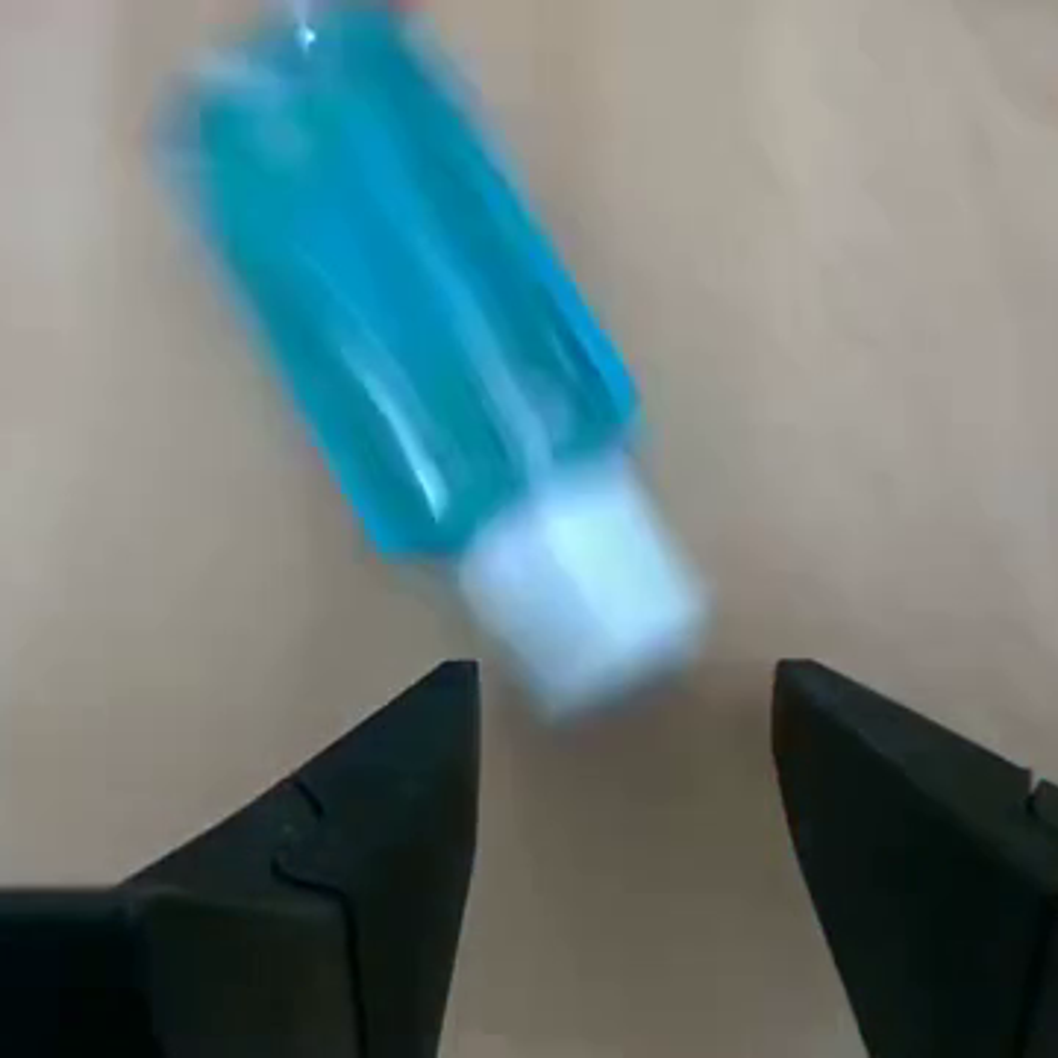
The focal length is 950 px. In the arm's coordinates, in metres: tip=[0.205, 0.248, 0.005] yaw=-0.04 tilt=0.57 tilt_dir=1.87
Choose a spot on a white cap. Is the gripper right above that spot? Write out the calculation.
White cap: pixel (589, 589)
Where the gripper would land: (635, 698)
Gap right in the picture ≈ -0.002 m
Gap up in the picture ≈ 0.011 m
Picture right, in the arm's axes = (cos(yaw), sin(yaw)) = (cos(-0.04), sin(-0.04)) = (0.999, -0.040)
Picture up, in the arm's axes = (-sin(yaw), cos(yaw)) = (0.040, 0.999)
Move = gap right * picture right + gap up * picture up = -0.002 * (0.999, -0.040) + 0.011 * (0.040, 0.999) = (-0.002, 0.011) m
Target = tip + move = (0.205, 0.248) + (-0.002, 0.011) = (0.203, 0.259) m
Length of the move = sqrt((-0.002)^2 + 0.011^2) = 0.011 m
Lined up (within 0.02 m)? 0.011 < 0.02, so yes
